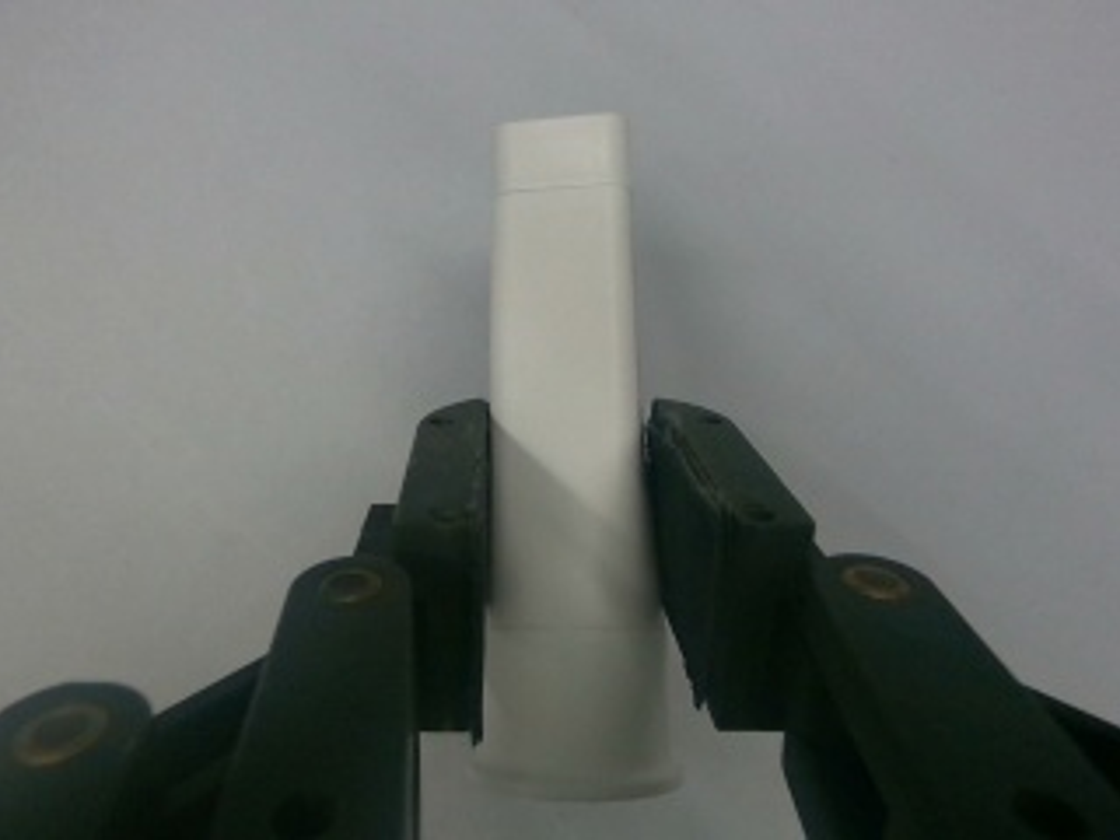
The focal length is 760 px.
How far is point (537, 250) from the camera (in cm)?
8.8
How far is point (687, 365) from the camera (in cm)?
14.1
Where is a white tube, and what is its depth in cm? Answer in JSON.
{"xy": [572, 743], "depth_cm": 8.5}
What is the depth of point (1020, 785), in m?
0.047
